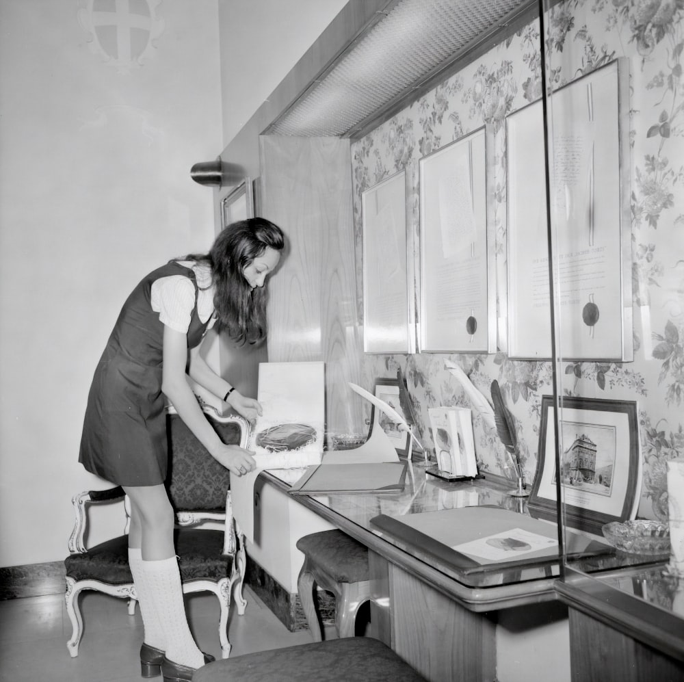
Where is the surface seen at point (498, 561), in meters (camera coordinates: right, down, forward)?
(0.28, 0.39, 1.22)

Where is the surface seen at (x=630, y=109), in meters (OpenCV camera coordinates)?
(0.45, -0.36, 1.07)

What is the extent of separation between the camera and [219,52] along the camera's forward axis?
4.00 meters

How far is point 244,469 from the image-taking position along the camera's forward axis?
222cm

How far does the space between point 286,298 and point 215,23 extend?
2038mm

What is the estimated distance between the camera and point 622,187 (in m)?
1.12

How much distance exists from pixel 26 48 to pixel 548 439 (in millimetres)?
3446

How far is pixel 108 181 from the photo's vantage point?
12.4 ft

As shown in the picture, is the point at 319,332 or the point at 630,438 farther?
the point at 319,332

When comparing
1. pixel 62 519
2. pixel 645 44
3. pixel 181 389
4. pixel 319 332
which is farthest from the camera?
pixel 62 519

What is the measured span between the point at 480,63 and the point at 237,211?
1.73 m

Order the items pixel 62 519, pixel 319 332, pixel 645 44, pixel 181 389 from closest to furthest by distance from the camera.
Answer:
pixel 645 44 < pixel 181 389 < pixel 319 332 < pixel 62 519

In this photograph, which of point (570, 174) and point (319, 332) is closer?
point (570, 174)

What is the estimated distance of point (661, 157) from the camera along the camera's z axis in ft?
3.32

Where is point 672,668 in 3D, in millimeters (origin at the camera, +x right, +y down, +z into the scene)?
(428, 425, 902)

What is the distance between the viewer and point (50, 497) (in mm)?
3676

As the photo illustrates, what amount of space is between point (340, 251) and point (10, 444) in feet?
6.74

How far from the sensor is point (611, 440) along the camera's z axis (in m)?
1.17

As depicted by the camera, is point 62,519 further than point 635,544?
Yes

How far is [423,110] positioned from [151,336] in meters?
1.24

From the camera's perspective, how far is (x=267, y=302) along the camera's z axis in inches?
114

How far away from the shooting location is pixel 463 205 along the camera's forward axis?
84.3 inches

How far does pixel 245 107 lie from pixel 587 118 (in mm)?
2685
